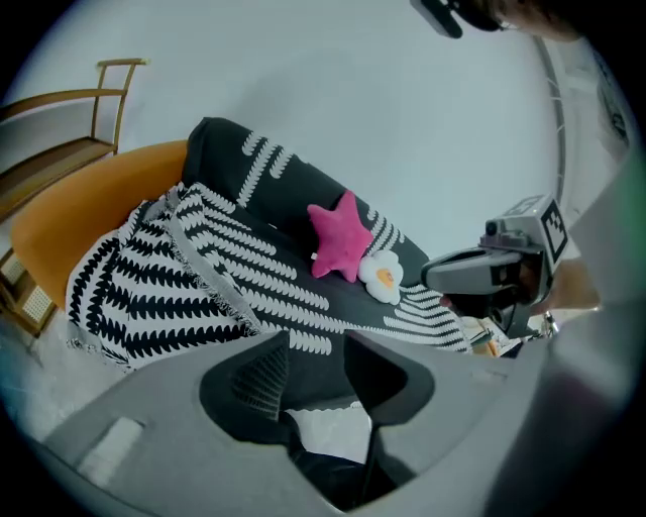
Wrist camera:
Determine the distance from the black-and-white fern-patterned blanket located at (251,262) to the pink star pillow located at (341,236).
approx. 29.3 centimetres
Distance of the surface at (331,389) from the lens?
approx. 28.4 centimetres
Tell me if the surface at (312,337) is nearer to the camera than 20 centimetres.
no
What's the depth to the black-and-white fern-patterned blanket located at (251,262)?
approx. 38.8 centimetres
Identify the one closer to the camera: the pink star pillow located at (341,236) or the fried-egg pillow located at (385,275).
the pink star pillow
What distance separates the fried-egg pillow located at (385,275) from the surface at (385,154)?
approx. 53.9 centimetres
